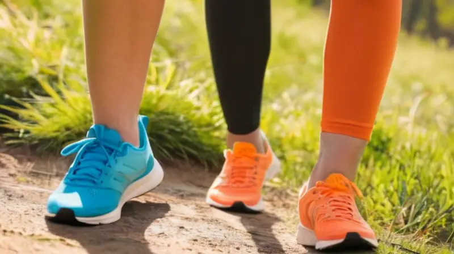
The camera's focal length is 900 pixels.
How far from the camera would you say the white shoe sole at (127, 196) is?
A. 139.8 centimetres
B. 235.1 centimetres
A.
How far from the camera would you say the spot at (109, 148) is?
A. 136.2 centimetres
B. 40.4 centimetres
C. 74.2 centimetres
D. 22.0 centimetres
A.
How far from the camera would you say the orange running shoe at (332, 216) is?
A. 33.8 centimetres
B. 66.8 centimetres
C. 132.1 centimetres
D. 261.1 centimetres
C.
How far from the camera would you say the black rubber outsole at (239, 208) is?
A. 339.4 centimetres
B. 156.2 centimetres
B.
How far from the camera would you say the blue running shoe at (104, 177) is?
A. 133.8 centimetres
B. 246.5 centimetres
A.
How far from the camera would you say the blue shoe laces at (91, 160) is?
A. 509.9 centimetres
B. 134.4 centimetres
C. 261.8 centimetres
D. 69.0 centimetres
B.
